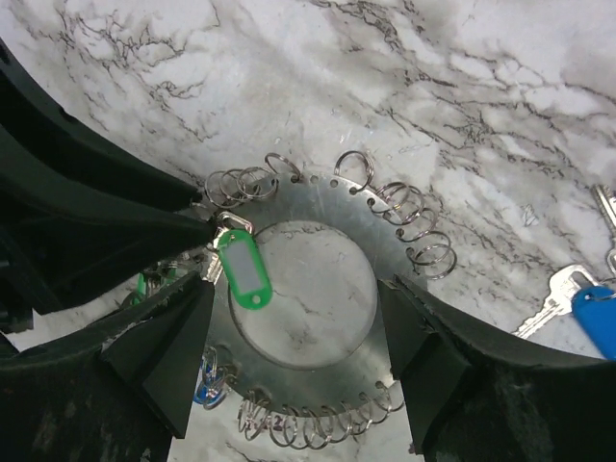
Give an estimate of the distance between the blue key @ [593, 308] and the green tag @ [238, 252].
1) 9.2 centimeters
2) 4.5 centimeters
3) 18.9 centimeters
Answer:
3
Along the viewing direction, how far away is the blue key @ [593, 308]?
1) 8.2 centimeters
2) 12.4 centimeters
3) 18.8 centimeters
Answer:
3
Tell me how long the green tag @ [238, 252] is, end to end.
1) 4.9 centimeters
2) 10.2 centimeters
Answer:
1
The green tag @ [238, 252] width?
1) 2.2 centimeters
2) 3.9 centimeters
Answer:
1
camera to the green tag @ [238, 252] distance pls
1) 35.2 centimeters
2) 21.7 centimeters
Answer:
2
